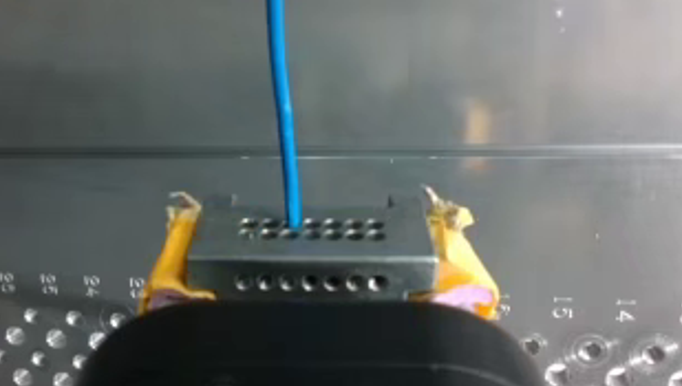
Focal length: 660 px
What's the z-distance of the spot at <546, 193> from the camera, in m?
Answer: 0.241 m
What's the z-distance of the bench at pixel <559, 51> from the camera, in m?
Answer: 0.227 m
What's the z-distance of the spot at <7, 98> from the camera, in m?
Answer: 0.275 m
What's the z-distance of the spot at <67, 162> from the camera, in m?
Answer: 0.277 m
